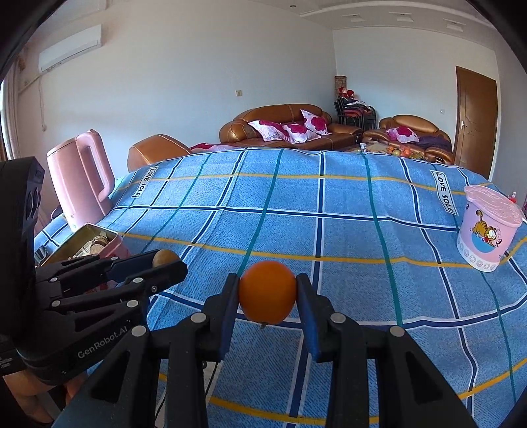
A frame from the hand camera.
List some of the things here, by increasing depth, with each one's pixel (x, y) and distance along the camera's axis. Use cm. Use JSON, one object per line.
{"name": "brown leather sofa", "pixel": [156, 148], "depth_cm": 107.0}
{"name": "pink floral pillow", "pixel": [202, 147], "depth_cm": 144.8}
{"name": "pink floral pillow", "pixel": [269, 131], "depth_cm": 210.3}
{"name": "brown leather sofa", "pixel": [237, 132], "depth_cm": 219.5}
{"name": "pink floral pillow", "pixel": [298, 133], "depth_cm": 228.7}
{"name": "brown leather sofa", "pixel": [422, 127], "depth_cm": 229.4}
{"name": "pink floral pillow", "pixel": [402, 134], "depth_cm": 231.5}
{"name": "pink floral pillow", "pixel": [318, 124], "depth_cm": 266.2}

